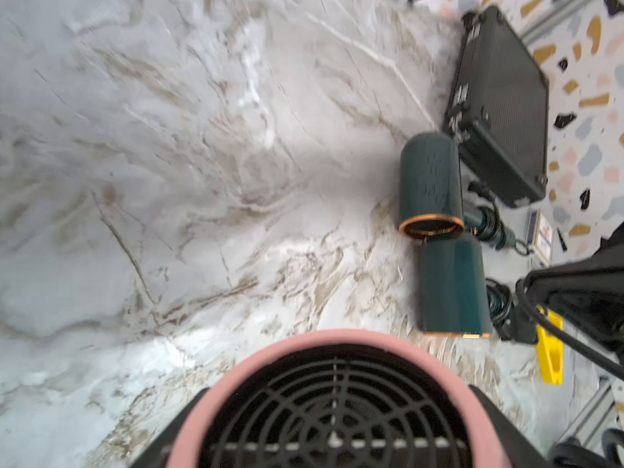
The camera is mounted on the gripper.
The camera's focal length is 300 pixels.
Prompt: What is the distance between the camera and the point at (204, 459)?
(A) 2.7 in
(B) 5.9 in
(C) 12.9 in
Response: A

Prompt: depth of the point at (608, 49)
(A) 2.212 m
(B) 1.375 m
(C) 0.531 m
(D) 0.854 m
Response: C

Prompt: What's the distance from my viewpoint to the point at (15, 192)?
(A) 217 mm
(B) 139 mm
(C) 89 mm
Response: A

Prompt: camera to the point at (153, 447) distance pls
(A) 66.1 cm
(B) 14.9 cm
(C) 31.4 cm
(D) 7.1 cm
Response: D

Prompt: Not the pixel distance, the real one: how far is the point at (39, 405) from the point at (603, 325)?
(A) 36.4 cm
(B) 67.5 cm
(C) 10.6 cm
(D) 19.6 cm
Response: A

